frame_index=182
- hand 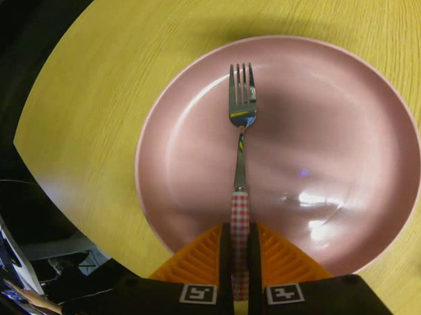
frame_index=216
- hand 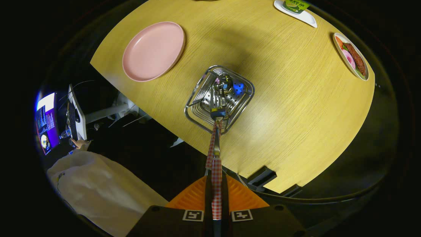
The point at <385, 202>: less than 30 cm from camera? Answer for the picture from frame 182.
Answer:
Yes
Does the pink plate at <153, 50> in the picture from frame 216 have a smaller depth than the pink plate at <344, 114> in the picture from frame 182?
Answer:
No
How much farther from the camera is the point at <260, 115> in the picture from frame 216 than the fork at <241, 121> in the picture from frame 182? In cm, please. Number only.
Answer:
9.3
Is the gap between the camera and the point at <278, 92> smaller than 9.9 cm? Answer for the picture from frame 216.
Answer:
No
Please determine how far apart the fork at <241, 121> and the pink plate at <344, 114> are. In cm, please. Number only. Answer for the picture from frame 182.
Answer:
7.7
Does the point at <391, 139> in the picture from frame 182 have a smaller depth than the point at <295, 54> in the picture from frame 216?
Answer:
Yes
